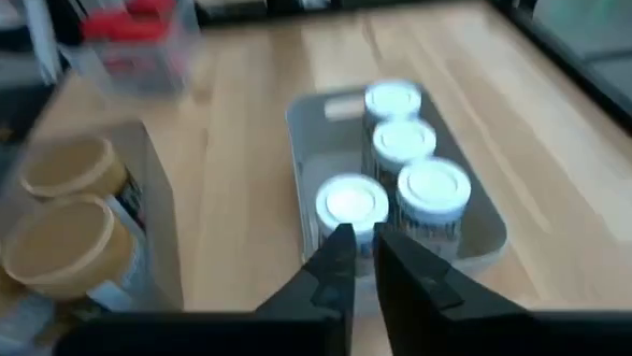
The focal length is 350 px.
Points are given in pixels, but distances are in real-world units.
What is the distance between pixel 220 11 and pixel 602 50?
8.325 ft

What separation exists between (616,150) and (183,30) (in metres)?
0.576

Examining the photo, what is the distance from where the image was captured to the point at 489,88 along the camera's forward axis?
1.501ft

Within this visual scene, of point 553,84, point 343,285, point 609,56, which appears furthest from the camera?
point 609,56

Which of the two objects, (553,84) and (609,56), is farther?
(609,56)

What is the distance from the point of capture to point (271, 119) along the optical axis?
44.6 centimetres

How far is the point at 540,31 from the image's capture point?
524 mm

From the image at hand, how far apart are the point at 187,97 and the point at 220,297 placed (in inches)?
11.97

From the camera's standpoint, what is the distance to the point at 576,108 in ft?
1.381

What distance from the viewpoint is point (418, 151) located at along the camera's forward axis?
0.774 feet

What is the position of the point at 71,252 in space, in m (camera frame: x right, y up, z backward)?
(-0.136, -0.041, -0.197)

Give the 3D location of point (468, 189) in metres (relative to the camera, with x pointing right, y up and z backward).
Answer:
(0.093, -0.007, -0.211)

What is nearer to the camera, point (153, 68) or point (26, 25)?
point (153, 68)

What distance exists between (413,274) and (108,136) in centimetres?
33.7

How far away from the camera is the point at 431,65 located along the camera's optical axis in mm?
503

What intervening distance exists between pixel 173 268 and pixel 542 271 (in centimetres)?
31.0

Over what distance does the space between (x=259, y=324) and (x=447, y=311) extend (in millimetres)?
37

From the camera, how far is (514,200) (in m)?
0.338

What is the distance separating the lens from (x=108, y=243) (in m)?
0.206

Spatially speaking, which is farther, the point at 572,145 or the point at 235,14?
the point at 235,14

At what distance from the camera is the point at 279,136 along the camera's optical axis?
42.4cm

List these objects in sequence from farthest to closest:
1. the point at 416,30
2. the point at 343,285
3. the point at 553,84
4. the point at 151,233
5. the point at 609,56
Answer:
the point at 609,56 → the point at 416,30 → the point at 553,84 → the point at 151,233 → the point at 343,285

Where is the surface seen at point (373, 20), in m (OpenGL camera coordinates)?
(0.100, 0.271, -0.605)
